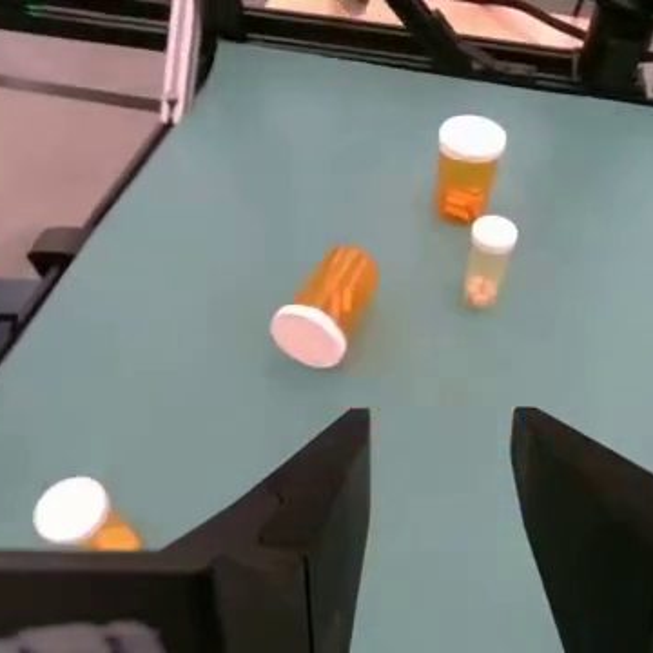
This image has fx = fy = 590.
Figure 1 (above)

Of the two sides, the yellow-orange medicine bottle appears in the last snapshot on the right.
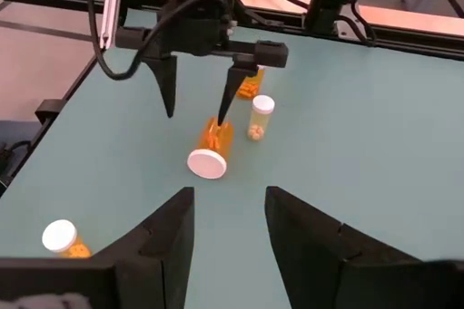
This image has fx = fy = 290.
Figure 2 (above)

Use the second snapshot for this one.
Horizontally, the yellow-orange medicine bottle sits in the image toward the left.
